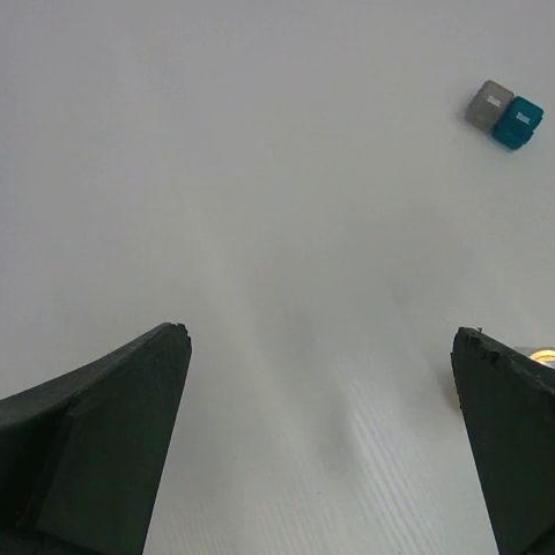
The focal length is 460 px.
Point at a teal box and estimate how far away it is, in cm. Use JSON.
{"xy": [522, 116], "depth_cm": 37.9}
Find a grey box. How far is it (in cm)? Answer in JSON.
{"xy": [491, 101], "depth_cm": 38.3}
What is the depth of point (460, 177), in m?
0.384
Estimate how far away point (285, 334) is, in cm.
33.4
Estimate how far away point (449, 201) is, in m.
0.376
